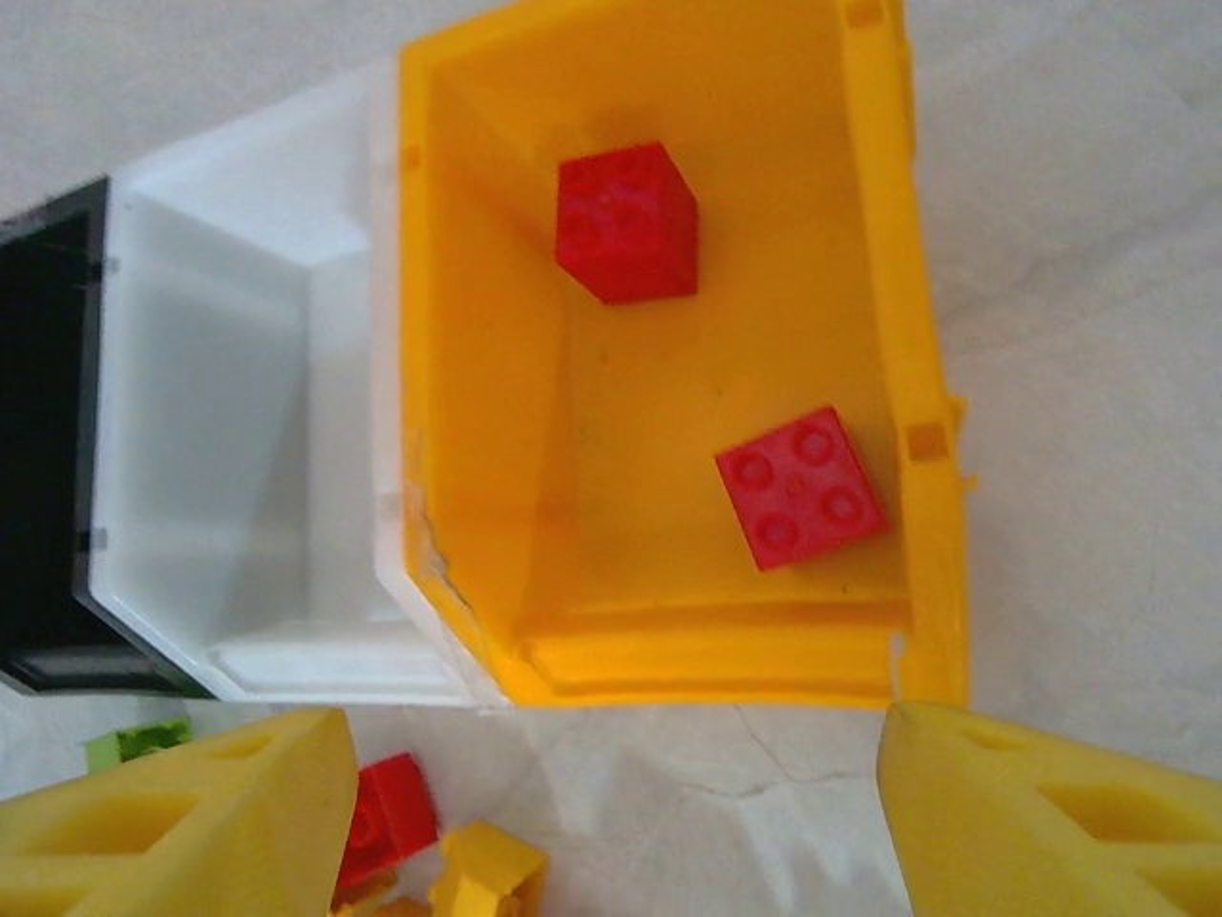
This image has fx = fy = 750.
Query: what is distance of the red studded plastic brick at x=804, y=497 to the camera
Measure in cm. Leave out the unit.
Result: 18.1
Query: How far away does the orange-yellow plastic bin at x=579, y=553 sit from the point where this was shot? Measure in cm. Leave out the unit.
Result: 24.3
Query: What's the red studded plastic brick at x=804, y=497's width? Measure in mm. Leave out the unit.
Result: 32
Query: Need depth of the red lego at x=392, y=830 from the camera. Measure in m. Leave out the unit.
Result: 0.241
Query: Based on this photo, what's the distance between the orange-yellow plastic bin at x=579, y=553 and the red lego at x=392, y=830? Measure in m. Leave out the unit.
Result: 0.108
